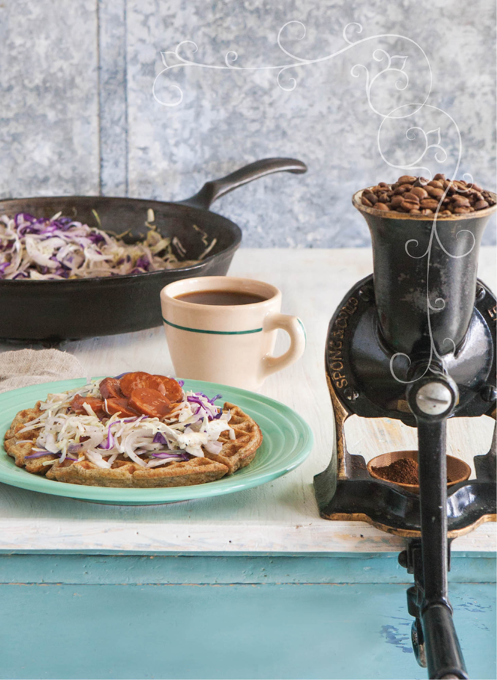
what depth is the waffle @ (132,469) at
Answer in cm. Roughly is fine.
64cm
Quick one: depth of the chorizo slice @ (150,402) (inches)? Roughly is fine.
27in
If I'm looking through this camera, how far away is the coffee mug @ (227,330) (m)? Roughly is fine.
0.78m
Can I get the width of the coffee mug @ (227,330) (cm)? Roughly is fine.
11cm
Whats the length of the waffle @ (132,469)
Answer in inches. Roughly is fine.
6in
